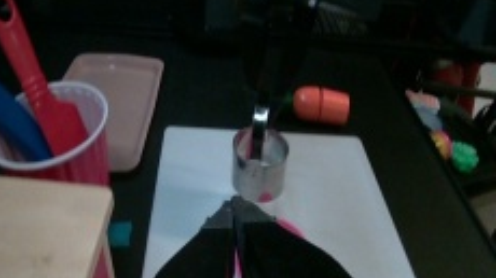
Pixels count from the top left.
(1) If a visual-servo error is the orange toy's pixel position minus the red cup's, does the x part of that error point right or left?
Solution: Right
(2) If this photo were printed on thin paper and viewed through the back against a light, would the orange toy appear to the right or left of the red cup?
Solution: Left
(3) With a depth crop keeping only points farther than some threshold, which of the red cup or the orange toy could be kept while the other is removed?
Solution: The orange toy
